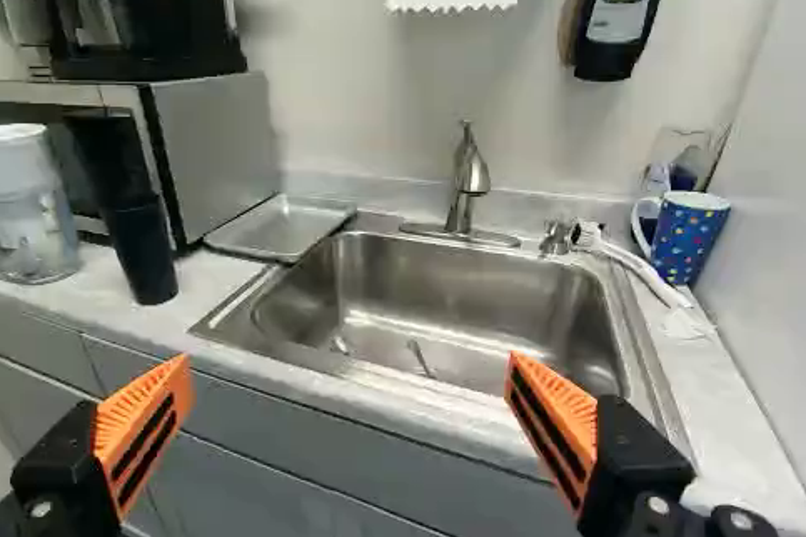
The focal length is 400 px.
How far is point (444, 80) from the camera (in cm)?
83.7
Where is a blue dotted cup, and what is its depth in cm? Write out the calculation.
Pixel: (691, 219)
Opposite edges: (654, 264), (691, 193)
Size in the image = √((691 - 654)² + (264 - 193)²) = 80 px
Real size ≈ 12.5 cm
Distance from the camera = focal length × real size / size in the image = 400 × 12.5 / 80 = 62.5 cm
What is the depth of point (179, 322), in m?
0.608
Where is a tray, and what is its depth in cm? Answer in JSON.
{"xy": [284, 227], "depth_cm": 91.7}
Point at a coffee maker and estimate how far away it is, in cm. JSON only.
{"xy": [136, 2], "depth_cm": 72.5}
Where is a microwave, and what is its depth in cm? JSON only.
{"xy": [199, 144], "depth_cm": 75.6}
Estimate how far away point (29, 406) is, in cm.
90.4
